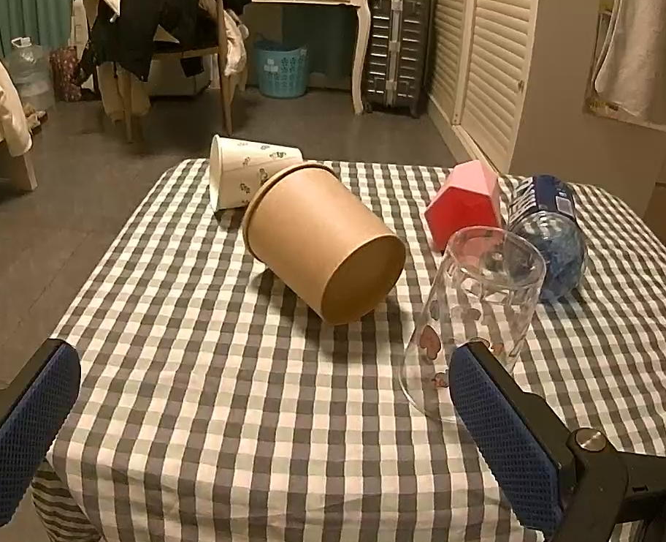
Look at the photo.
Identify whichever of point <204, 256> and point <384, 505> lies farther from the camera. point <204, 256>
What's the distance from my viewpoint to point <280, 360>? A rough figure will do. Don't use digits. two hundred eighty-two millimetres
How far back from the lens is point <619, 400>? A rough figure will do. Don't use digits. two hundred sixty-two millimetres
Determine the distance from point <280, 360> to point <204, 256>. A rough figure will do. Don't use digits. one hundred twenty-nine millimetres
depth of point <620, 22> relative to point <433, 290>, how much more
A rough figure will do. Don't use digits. seven hundred eight millimetres
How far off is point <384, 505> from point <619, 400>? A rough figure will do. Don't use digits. one hundred eighty-three millimetres
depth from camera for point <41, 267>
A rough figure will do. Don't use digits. one thousand eighty-one millimetres
